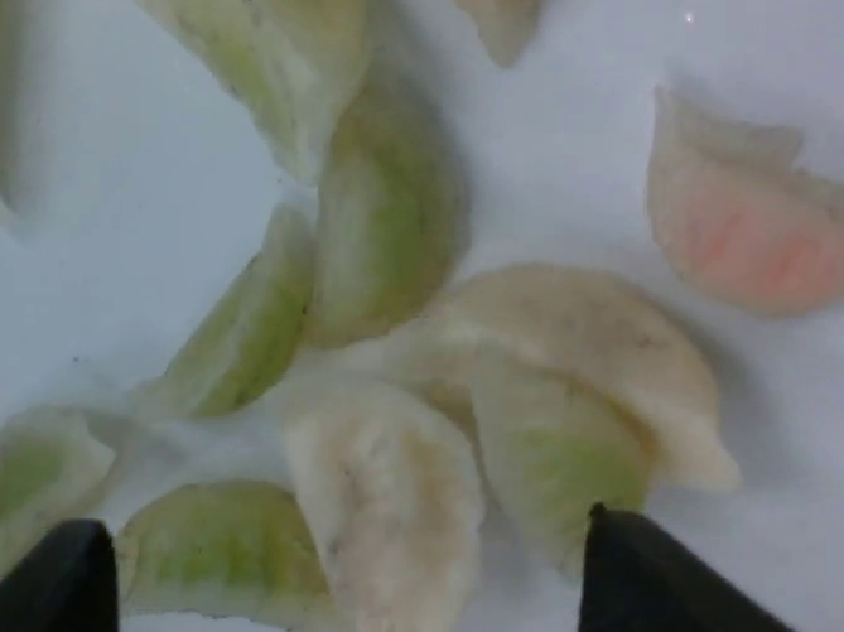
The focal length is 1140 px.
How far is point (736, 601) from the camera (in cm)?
9.5
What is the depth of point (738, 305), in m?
0.20
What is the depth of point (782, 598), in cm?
20.7
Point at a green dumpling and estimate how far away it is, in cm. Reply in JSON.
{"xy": [218, 551], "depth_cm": 22.1}
